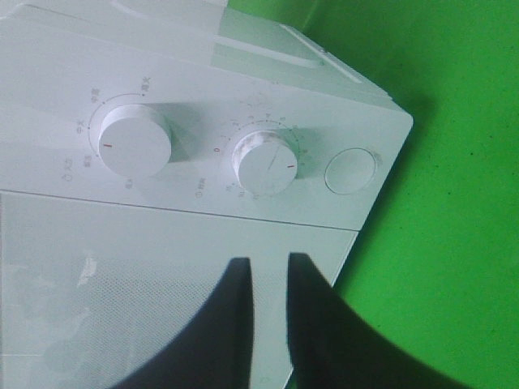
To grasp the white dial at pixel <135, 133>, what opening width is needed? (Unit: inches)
1.4 inches
